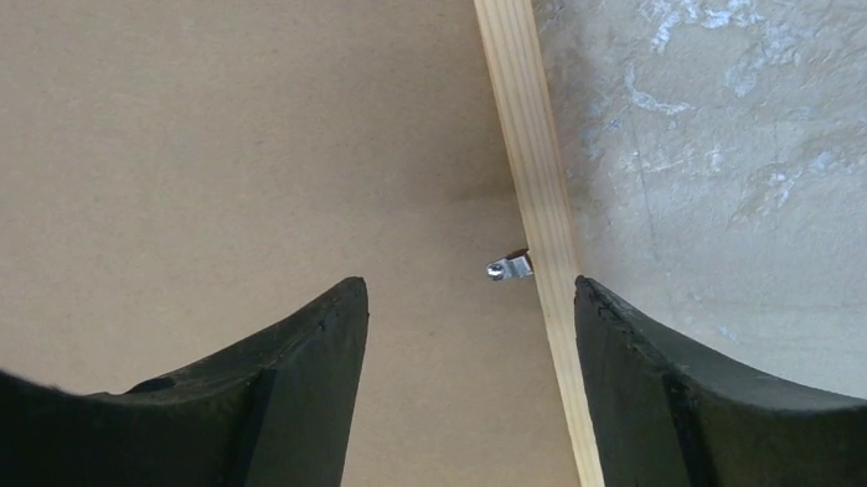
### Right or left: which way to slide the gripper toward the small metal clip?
Right

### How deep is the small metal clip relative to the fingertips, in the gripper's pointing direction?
~31mm

